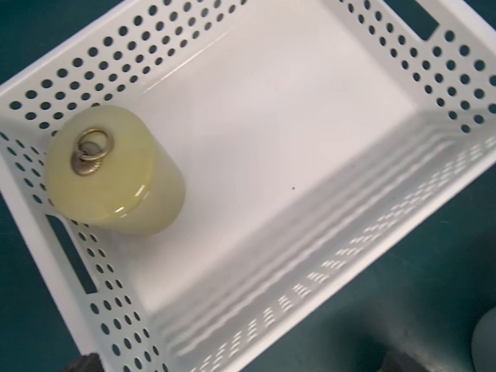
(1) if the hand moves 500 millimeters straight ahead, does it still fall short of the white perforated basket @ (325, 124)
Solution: Nope
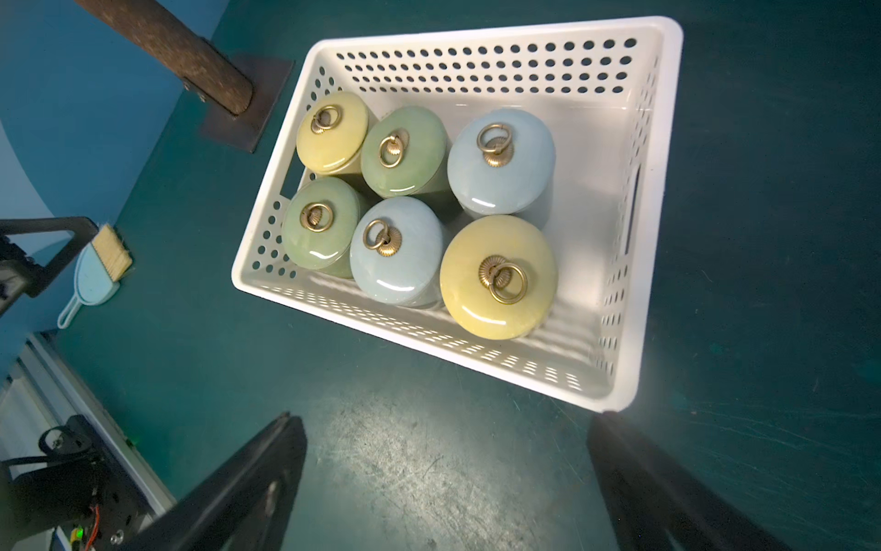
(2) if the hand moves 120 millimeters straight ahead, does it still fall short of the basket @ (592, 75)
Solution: Yep
